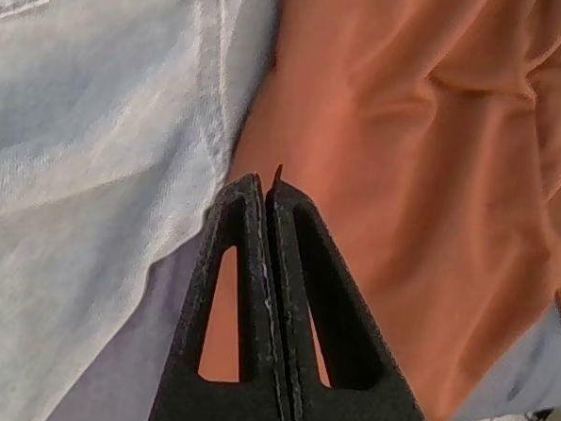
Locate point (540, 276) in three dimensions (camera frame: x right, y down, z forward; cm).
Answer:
(15.7, 4.0, 39.4)

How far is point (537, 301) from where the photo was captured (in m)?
0.401

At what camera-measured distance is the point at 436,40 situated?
32.2 centimetres

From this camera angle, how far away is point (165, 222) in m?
0.282

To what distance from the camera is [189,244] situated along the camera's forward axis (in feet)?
0.996

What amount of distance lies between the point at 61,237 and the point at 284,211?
0.624 ft

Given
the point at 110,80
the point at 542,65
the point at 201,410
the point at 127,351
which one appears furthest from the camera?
the point at 542,65

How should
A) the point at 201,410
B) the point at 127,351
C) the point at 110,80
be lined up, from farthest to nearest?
the point at 127,351 → the point at 110,80 → the point at 201,410

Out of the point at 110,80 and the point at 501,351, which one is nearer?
the point at 110,80

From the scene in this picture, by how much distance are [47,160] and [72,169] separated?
0.012 m

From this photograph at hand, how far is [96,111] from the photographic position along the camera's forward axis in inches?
9.79

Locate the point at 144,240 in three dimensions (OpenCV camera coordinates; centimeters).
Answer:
(-6.3, 1.4, 27.9)

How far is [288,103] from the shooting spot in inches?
11.23

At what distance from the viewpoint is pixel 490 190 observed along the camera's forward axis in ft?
1.242

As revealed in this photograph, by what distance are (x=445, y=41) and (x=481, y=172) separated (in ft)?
0.283

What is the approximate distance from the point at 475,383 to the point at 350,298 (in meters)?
0.374

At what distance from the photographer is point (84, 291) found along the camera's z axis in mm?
280

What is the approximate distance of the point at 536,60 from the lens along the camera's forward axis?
0.348 m

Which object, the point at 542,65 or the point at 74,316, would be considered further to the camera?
the point at 542,65

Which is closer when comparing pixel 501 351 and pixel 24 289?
pixel 24 289

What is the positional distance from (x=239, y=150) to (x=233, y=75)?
0.114ft

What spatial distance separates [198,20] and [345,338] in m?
0.203

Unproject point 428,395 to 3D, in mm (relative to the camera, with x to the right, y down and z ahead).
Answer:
(94, 119, 408)
